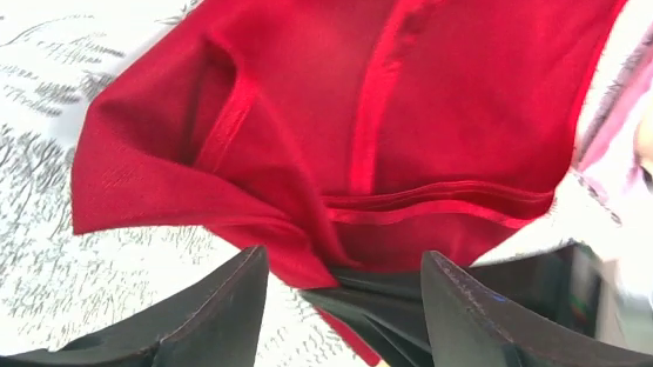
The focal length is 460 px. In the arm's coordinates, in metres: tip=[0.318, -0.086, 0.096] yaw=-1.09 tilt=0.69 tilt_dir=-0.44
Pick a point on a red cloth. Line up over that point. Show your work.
Red cloth: pixel (364, 105)
Spot straight below the gripper: (256, 183)
Gap right in the picture ~ 0.059 m
Gap up in the picture ~ 0.024 m
Picture right, in the arm's axes = (cos(yaw), sin(yaw)) = (cos(-1.09), sin(-1.09)) = (0.462, -0.887)
Picture up, in the arm's axes = (-sin(yaw), cos(yaw)) = (0.887, 0.462)
Move = gap right * picture right + gap up * picture up = 0.059 * (0.462, -0.887) + 0.024 * (0.887, 0.462) = (0.049, -0.041) m
New position = tip + move = (0.318, -0.086) + (0.049, -0.041) = (0.367, -0.127) m
Distance to move = sqrt(0.049**2 + (-0.041)**2) = 0.064 m
Lined up already (within 0.02 m)? 0.064 >= 0.02, so no
